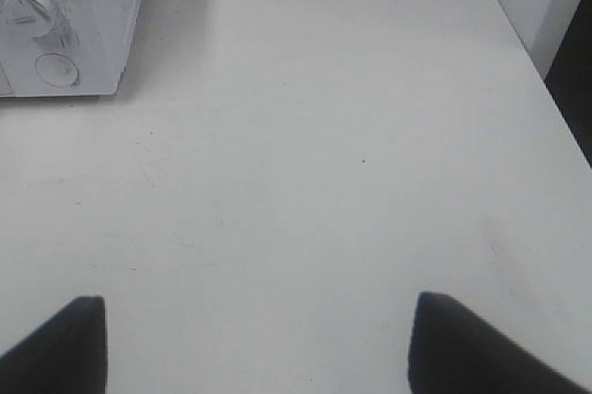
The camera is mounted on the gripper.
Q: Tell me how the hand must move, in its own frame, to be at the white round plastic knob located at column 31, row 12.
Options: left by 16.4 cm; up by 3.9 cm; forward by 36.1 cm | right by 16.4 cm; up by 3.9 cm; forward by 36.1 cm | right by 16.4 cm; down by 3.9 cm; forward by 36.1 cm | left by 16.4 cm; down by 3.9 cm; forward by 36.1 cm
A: left by 16.4 cm; up by 3.9 cm; forward by 36.1 cm
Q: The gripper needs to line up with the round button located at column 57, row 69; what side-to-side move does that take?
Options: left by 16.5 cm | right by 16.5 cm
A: left by 16.5 cm
